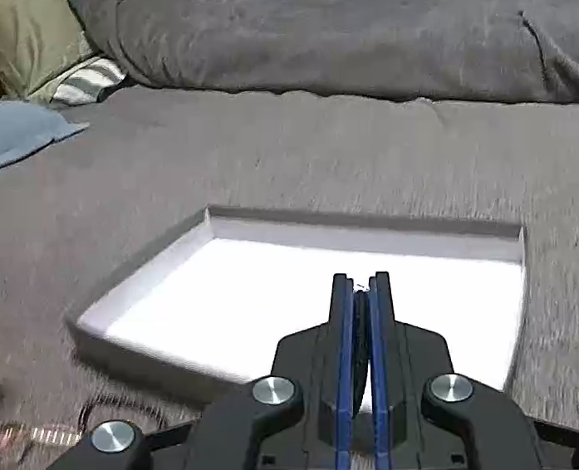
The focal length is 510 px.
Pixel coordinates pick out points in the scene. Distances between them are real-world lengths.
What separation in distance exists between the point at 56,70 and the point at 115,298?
96.8 cm

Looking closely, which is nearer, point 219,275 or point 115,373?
point 115,373

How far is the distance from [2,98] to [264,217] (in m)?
1.091

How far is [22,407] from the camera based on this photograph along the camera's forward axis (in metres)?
0.311

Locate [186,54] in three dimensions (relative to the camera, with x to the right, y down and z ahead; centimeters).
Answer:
(-23.0, -38.2, 104.5)

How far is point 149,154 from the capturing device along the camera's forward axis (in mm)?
740

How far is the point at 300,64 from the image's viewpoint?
882 mm

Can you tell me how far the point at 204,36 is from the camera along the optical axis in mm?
1049

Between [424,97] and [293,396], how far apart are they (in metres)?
0.746

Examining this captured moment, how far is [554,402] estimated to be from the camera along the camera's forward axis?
24.1 cm

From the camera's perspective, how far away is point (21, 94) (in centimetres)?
111.4

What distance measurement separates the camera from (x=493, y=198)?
0.458m

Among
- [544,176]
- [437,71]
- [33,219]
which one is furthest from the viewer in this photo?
[437,71]

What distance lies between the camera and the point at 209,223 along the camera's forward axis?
0.489 meters

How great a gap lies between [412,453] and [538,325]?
267 mm

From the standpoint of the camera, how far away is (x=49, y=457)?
10.54 inches

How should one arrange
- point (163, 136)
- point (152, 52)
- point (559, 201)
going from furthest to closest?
1. point (152, 52)
2. point (163, 136)
3. point (559, 201)

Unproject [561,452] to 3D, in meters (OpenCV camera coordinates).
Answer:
(0.042, 0.037, 0.069)

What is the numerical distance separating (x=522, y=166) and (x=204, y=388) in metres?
0.404

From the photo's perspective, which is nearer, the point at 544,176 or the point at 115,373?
the point at 115,373

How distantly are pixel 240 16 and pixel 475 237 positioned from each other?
0.985 meters

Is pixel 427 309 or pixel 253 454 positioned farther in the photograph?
pixel 427 309

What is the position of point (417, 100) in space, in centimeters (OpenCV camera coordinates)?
(19.7, -20.8, 75.6)
